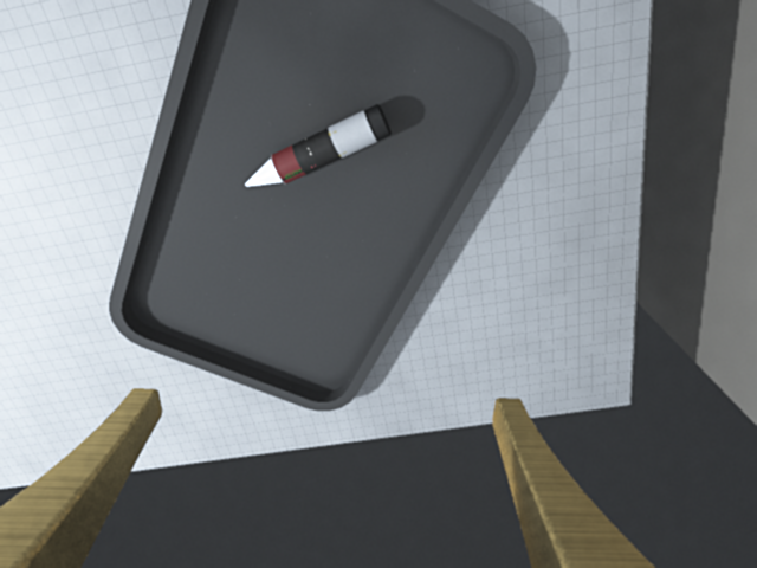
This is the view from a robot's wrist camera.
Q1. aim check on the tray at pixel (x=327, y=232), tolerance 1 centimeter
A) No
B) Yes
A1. A

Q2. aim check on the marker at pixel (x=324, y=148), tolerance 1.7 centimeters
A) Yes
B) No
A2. B

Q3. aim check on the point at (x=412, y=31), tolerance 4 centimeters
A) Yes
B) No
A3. B

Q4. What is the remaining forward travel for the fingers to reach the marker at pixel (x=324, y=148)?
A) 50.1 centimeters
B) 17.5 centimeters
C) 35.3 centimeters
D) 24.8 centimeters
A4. B

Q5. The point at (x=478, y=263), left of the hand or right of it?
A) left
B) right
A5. B

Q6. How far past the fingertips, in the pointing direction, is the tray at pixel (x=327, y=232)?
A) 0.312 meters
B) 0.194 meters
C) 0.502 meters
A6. B

